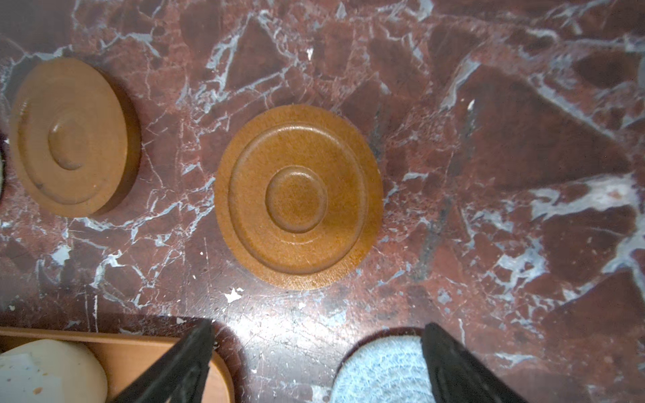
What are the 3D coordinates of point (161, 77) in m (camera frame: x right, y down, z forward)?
(-0.110, -0.086, 0.165)

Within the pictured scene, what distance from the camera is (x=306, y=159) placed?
0.143 m

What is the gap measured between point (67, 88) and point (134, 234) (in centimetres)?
11.2

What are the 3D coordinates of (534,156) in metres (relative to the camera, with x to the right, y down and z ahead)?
(0.126, -0.025, 0.130)

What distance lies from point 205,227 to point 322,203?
89mm

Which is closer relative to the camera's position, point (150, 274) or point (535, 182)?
point (535, 182)

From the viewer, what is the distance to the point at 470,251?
13.9 cm

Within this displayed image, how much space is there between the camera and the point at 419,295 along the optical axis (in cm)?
14.6

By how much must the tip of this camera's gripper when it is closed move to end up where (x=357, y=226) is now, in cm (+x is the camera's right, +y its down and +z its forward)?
(2.8, -3.7, 4.6)

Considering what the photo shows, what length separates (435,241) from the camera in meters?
0.141

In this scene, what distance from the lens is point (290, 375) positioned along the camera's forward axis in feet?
0.542

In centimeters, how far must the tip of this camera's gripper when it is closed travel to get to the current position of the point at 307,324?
7.3

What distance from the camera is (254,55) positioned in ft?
0.499

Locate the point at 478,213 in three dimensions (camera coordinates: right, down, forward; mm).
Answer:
(99, 6, 136)

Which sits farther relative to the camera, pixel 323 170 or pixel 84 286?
pixel 84 286

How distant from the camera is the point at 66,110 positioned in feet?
0.565

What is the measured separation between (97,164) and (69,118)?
0.042 m

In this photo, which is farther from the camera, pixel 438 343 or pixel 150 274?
pixel 150 274

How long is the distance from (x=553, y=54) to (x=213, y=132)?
0.683 ft

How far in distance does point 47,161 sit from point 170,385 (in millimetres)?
215

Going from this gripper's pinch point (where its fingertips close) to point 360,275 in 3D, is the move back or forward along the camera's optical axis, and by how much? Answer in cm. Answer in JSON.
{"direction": "forward", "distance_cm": 5.8}

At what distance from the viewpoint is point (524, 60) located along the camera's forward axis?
127 mm

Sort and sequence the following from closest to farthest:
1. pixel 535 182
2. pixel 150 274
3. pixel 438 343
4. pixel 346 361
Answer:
pixel 438 343
pixel 535 182
pixel 346 361
pixel 150 274

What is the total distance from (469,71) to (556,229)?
0.325ft

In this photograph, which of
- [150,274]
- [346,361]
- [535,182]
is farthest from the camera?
[150,274]

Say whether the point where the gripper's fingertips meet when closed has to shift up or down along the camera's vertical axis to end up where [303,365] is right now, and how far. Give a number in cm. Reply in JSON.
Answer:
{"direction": "down", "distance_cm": 5.8}

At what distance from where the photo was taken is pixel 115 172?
6.48 inches
